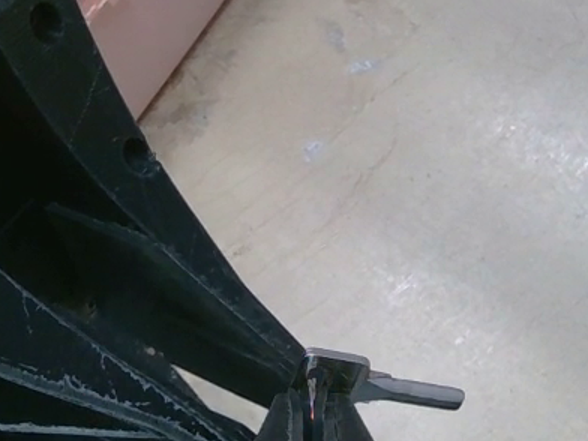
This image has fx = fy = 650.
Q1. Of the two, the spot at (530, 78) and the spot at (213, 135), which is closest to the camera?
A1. spot at (530, 78)

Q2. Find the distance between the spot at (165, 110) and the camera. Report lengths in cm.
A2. 54.8

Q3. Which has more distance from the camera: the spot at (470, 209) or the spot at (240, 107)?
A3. spot at (240, 107)

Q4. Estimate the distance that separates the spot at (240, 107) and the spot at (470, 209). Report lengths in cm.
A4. 20.4

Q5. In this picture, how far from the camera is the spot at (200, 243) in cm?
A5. 15.0

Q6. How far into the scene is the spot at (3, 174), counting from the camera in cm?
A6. 14.5

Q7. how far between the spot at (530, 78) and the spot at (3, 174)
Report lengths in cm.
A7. 35.0

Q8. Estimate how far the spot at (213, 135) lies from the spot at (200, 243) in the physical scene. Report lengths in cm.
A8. 37.3

